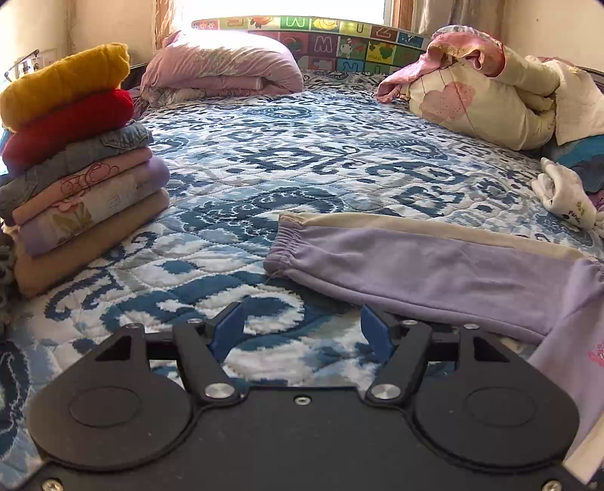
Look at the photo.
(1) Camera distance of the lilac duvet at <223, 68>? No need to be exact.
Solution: 898 mm
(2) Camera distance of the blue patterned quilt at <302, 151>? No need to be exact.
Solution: 528 mm
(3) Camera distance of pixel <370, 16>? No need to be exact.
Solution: 1297 mm
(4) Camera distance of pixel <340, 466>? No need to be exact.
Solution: 39 mm
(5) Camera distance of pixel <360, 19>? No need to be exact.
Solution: 1303 mm
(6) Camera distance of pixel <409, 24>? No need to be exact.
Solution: 1236 mm
